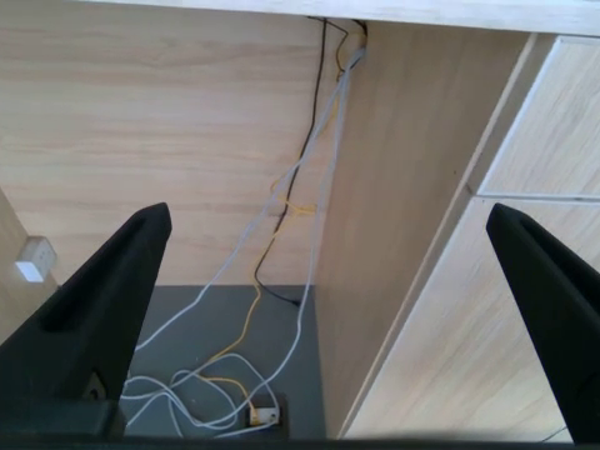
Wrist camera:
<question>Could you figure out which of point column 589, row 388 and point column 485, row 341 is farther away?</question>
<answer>point column 485, row 341</answer>
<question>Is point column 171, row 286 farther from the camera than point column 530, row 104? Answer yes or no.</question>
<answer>yes</answer>
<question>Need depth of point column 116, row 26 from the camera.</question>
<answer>about 684 mm</answer>
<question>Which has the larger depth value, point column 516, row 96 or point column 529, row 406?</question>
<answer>point column 529, row 406</answer>
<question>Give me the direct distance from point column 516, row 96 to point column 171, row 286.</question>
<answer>about 1026 mm</answer>
